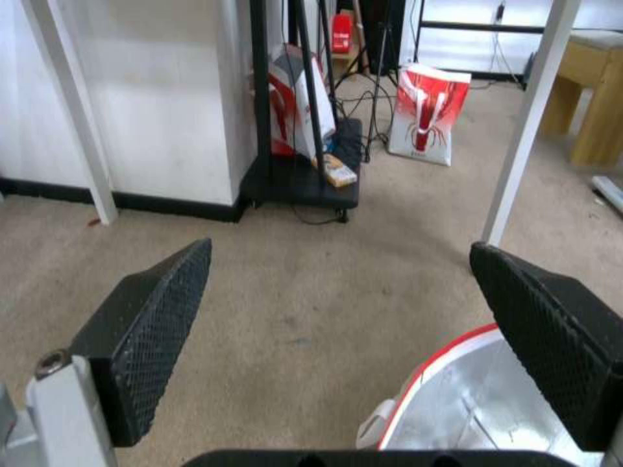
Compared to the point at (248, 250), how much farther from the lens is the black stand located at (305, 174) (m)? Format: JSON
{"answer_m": 0.190}
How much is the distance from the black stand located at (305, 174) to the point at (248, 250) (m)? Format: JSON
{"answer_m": 0.328}
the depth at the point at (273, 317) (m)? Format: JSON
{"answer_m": 0.796}
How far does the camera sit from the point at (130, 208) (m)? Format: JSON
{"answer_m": 1.101}
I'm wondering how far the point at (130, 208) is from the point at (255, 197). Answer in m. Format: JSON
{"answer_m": 0.444}
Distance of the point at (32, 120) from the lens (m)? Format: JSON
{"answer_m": 1.025}
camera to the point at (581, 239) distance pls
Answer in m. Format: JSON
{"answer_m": 1.079}
